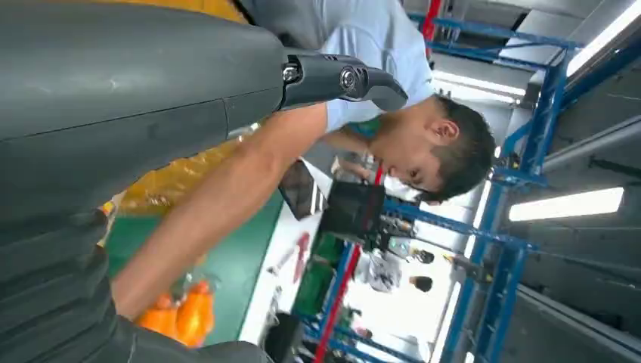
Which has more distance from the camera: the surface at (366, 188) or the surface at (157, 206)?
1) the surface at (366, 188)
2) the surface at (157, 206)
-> 1
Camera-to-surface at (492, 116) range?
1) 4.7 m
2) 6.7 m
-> 1
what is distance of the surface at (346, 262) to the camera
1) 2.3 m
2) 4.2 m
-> 1
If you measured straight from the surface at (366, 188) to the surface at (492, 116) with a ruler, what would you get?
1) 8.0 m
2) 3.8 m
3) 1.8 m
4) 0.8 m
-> 2
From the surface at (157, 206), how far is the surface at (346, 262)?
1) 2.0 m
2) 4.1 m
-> 1
